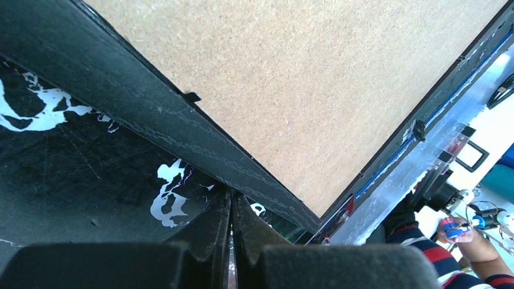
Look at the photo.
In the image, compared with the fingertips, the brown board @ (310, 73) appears higher.
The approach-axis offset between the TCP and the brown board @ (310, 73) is 1.1 in.
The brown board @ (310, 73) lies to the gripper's right.
